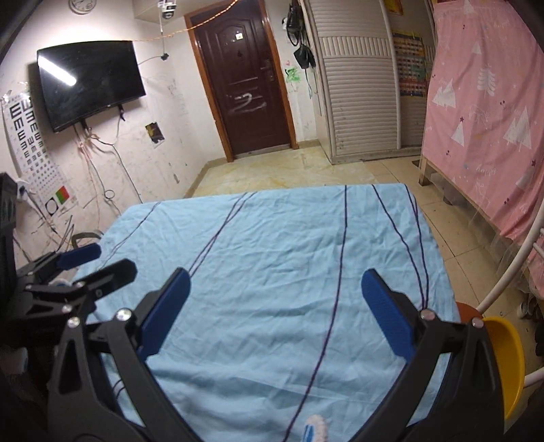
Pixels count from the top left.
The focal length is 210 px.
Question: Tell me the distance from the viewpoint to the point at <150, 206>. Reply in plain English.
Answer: The point at <150, 206> sits 0.395 metres from the camera.

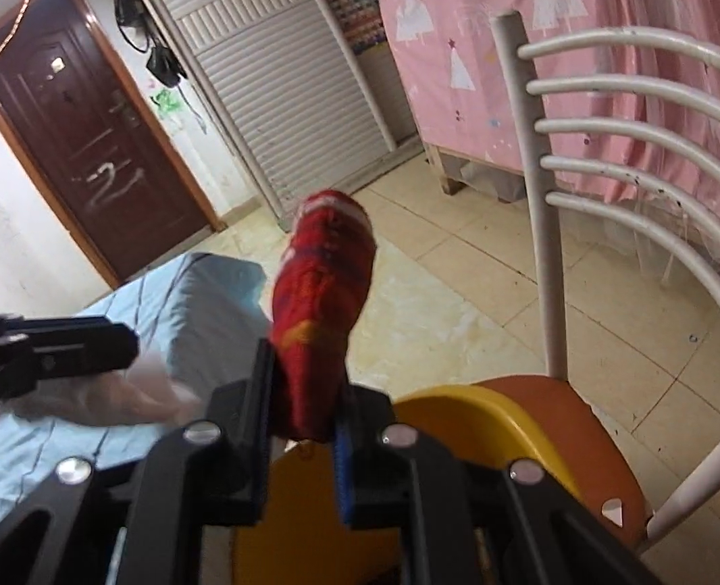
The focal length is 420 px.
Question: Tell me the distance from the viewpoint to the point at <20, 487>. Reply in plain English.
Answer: The point at <20, 487> sits 0.203 metres from the camera.

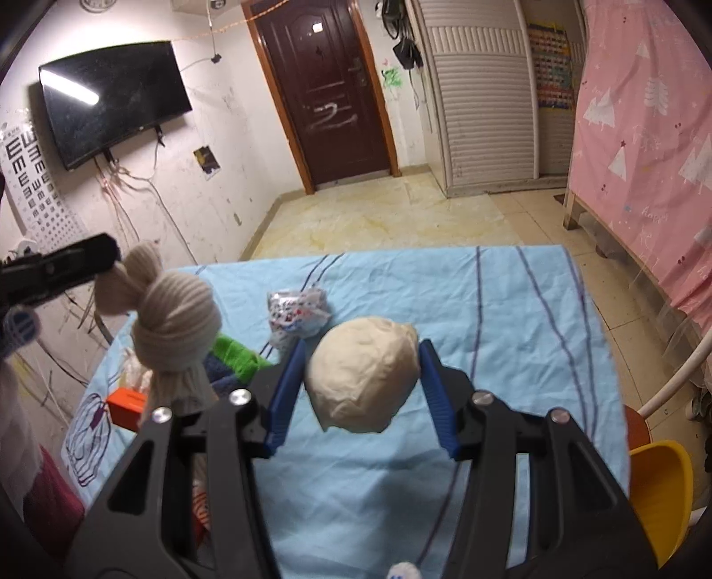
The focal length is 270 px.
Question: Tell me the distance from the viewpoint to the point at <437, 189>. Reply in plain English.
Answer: The point at <437, 189> sits 2.027 metres from the camera.

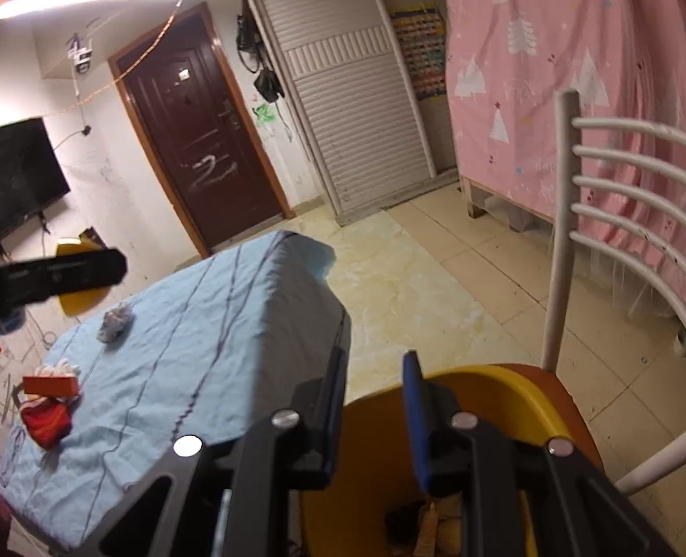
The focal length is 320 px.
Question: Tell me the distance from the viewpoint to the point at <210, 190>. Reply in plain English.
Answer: The point at <210, 190> sits 2.435 metres from the camera.

